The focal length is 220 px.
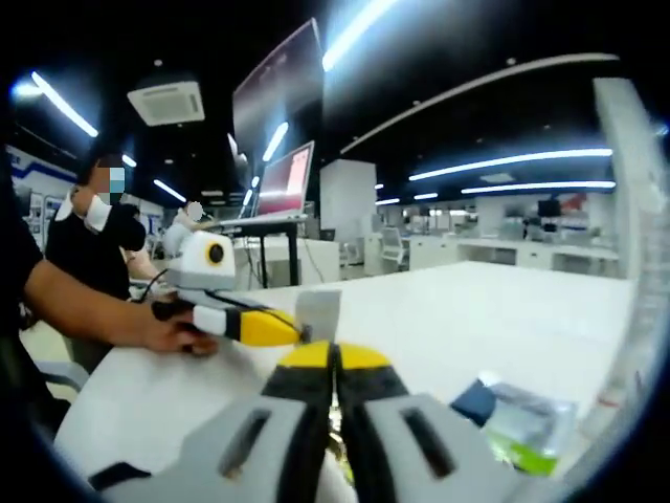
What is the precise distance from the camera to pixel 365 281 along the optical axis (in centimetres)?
60.4

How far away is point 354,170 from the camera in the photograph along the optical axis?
187.78 inches

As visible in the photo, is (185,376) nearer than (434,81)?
Yes

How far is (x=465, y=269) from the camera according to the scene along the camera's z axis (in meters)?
0.721

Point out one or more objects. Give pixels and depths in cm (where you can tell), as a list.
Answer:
- laptop [284, 181]: 73.9 cm
- forearm [84, 304]
- white table [503, 304]: 33.9 cm

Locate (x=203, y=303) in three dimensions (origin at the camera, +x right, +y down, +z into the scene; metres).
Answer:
(-0.122, 0.052, 0.176)

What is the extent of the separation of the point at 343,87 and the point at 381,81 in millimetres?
509

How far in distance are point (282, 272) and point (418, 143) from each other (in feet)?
11.981

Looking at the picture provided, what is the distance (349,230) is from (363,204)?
27.06 inches

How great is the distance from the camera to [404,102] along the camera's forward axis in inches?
100.63

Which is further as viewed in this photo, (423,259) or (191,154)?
(191,154)

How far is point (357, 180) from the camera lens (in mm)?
4789

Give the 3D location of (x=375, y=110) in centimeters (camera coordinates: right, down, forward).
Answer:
(63.7, -212.1, 289.0)

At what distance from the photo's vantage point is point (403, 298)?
443mm

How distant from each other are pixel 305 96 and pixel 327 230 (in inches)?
159.70

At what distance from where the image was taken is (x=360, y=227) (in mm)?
4464

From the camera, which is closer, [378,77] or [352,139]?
[378,77]

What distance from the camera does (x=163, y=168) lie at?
3.818 m
